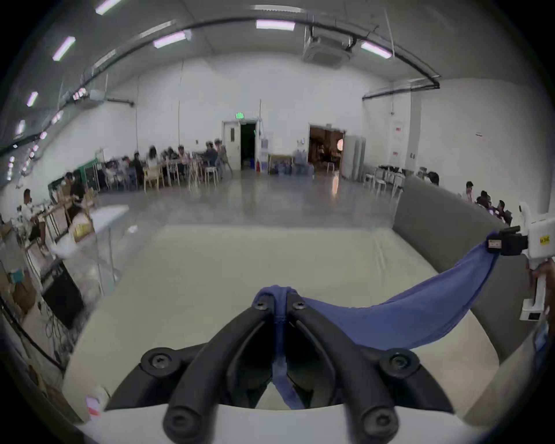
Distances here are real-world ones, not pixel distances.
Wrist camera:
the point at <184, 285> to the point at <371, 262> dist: 106.0 centimetres.
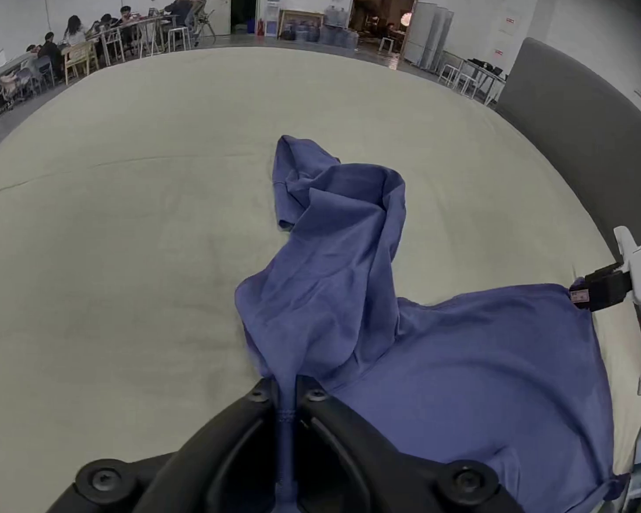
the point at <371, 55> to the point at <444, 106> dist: 554.2 centimetres.
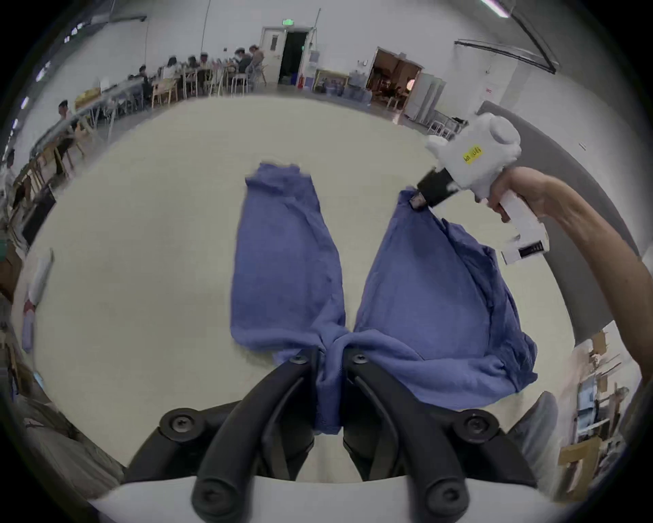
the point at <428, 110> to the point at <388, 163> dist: 664.0 centimetres.
